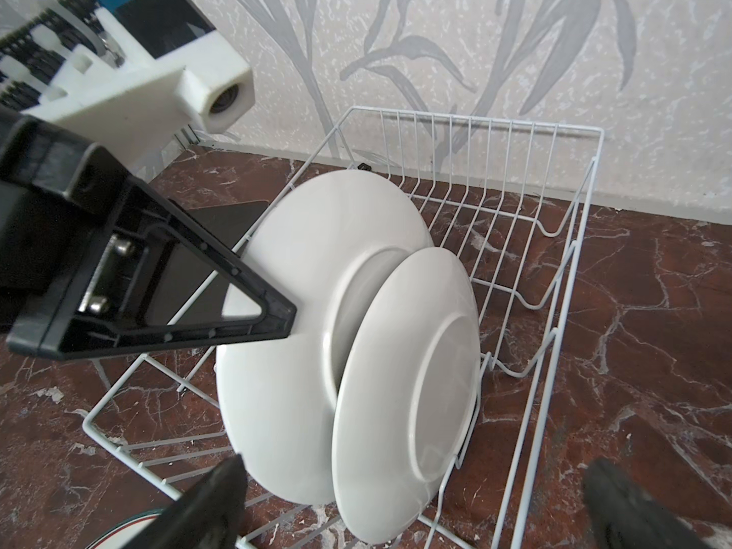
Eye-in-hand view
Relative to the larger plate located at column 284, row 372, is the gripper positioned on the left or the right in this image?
right
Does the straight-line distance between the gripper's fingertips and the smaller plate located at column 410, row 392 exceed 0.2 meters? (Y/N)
N
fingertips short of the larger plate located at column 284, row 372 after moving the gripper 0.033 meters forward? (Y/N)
Y
